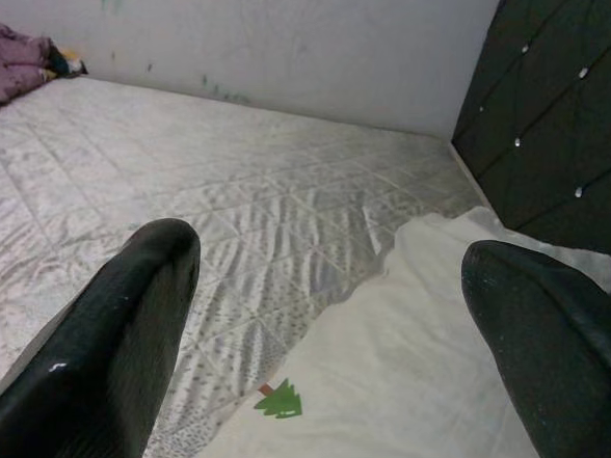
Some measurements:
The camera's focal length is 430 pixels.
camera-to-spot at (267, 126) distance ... 49.3 in.
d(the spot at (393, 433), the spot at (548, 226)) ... 24.0 in.
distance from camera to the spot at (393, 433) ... 13.5 in.
